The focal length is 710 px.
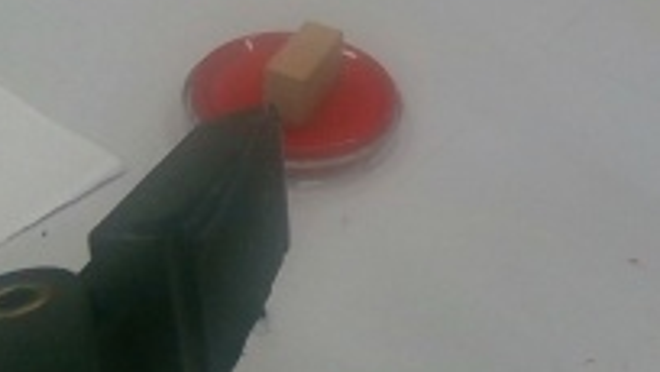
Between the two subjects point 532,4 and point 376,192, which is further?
point 532,4

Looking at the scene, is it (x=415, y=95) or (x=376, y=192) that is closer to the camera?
(x=376, y=192)

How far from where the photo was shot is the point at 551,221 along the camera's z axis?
24.9 cm

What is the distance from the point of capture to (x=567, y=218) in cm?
25.0

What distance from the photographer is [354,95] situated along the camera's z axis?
269 millimetres

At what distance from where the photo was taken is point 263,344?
0.206 meters

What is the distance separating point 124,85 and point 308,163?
3.45 inches

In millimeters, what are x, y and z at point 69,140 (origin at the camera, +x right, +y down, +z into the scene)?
(-87, -16, 260)

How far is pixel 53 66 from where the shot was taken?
29.0 cm

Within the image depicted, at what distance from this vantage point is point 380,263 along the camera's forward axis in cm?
23.0

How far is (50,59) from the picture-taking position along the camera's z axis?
29.3 centimetres

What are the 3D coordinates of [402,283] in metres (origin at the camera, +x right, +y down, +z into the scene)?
(0.024, 0.030, 0.224)

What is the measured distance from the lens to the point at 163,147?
26.1 centimetres

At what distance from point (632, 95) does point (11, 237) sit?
0.844 ft

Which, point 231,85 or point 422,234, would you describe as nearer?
point 422,234

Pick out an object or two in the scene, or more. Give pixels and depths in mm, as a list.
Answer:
- small wooden stamp block (302, 69): 240 mm
- round red ink dish (360, 105): 265 mm

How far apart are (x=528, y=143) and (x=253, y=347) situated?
140mm

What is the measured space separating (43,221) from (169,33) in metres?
0.112
